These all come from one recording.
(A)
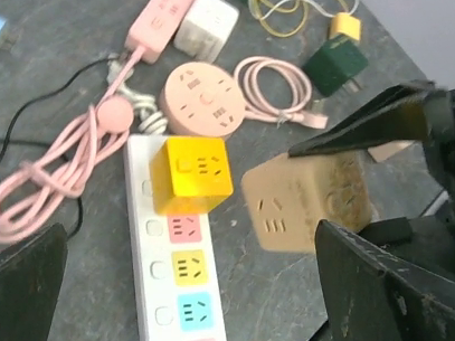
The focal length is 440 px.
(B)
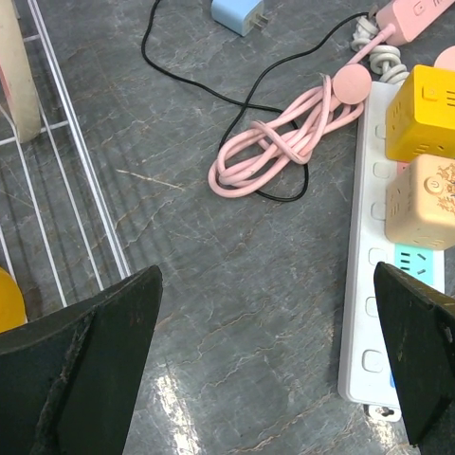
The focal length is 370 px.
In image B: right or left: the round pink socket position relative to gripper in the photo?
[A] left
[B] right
B
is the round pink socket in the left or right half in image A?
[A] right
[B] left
B
